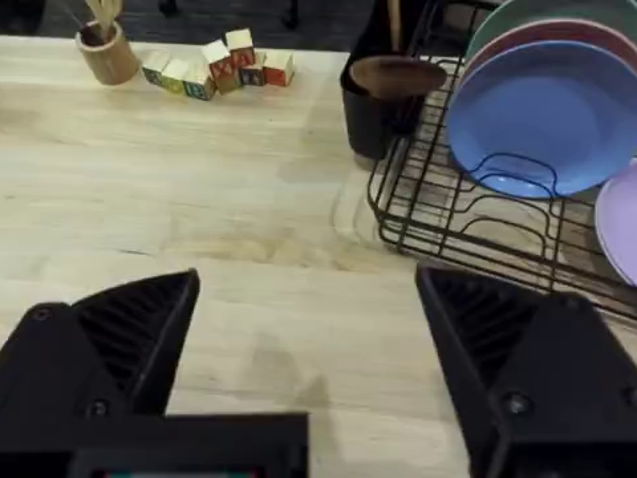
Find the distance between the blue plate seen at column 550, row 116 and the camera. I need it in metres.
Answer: 0.488
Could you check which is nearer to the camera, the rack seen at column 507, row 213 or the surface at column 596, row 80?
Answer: surface at column 596, row 80
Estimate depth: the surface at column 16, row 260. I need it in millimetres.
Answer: 523
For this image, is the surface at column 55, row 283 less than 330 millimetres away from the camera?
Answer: no
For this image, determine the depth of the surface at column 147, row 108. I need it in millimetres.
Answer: 616
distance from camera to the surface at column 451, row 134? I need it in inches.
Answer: 20.5
